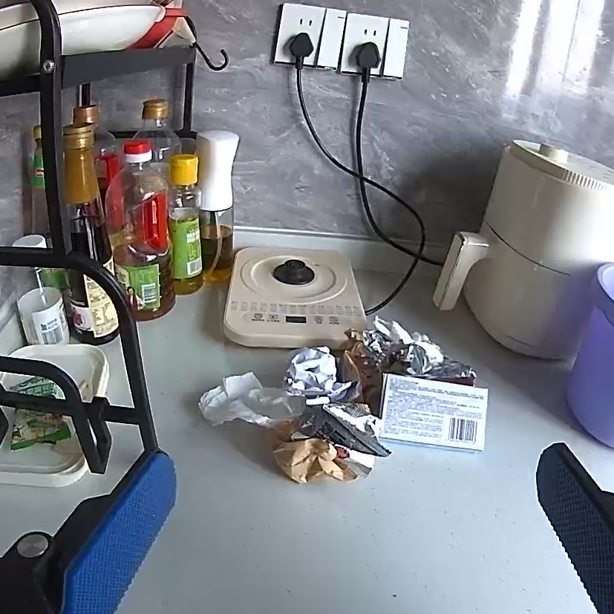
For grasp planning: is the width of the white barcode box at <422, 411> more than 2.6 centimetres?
yes
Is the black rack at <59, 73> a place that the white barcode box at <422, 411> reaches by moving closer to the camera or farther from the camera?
closer
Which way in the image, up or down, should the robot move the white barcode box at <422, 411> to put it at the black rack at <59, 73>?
up
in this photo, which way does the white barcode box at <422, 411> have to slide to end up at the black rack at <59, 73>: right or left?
left
